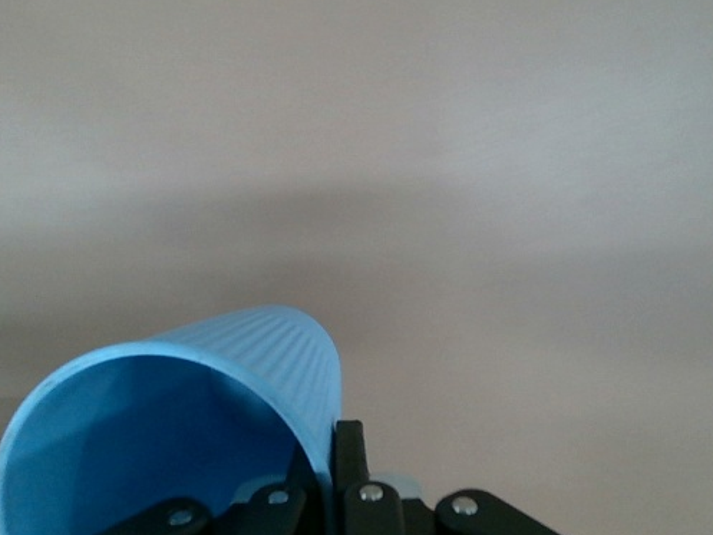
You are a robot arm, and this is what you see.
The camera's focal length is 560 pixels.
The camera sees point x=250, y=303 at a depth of 0.422m.
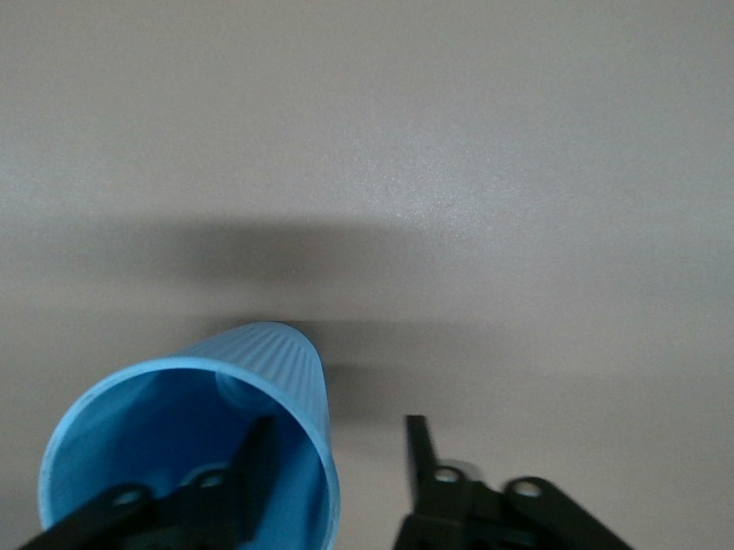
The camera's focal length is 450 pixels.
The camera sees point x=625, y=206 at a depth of 0.216m.
